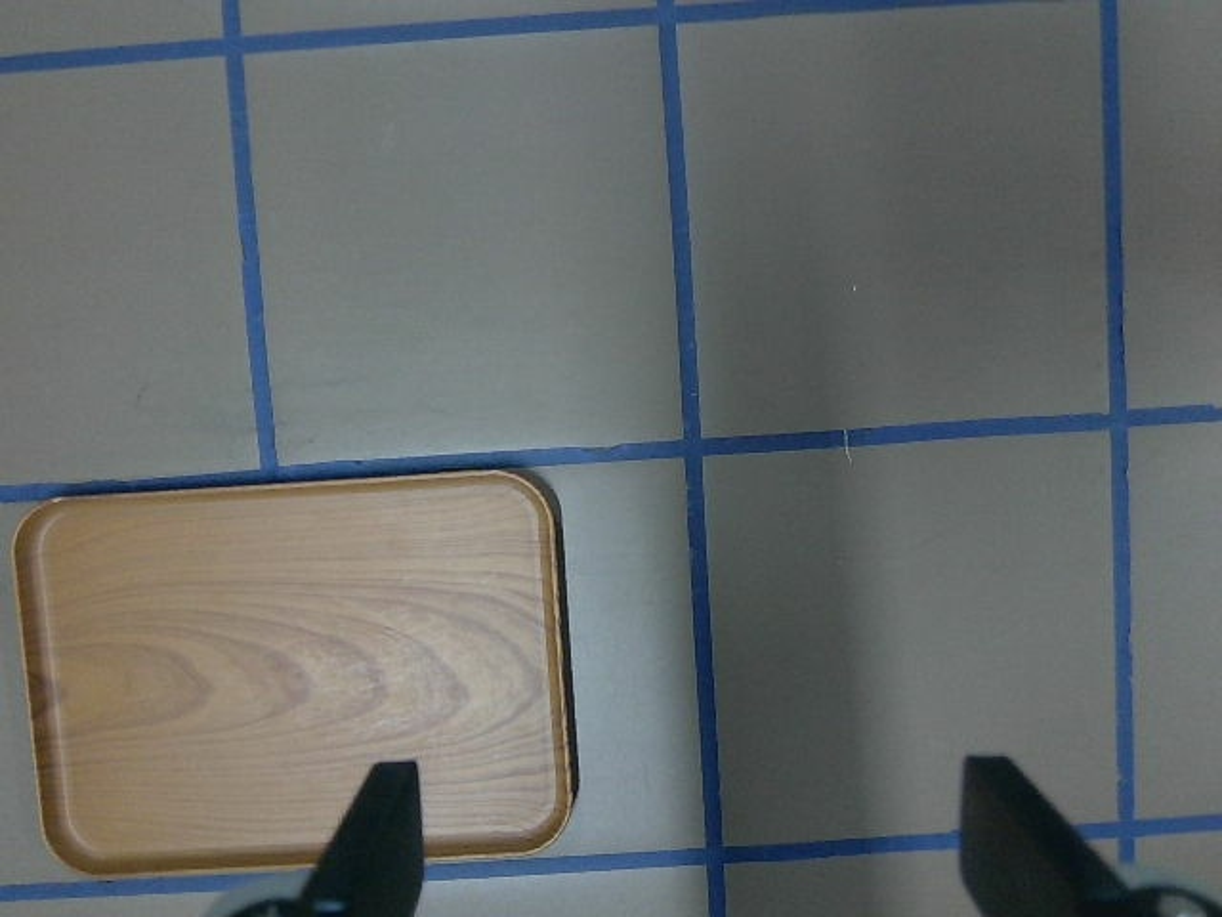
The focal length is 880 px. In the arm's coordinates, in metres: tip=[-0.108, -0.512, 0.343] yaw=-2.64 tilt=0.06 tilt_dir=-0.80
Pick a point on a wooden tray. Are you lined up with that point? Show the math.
Wooden tray: at (239, 644)
Going straight down, the gripper lands at: (647, 529)
Offset right in the picture: about -0.237 m
Offset up in the picture: about -0.064 m
Picture right, in the arm's axes = (cos(yaw), sin(yaw)) = (cos(-2.64), sin(-2.64)) = (-0.877, -0.481)
Picture up, in the arm's axes = (-sin(yaw), cos(yaw)) = (0.481, -0.877)
Move = offset right * picture right + offset up * picture up = -0.237 * (-0.877, -0.481) + (-0.064) * (0.481, -0.877) = (0.177, 0.170) m
Goal = tip + move = (-0.108, -0.512) + (0.177, 0.170) = (0.069, -0.342) m
Distance to move = sqrt(0.177^2 + 0.170^2) = 0.245 m
Lined up (within 0.02 m)? 0.245 >= 0.02, so no
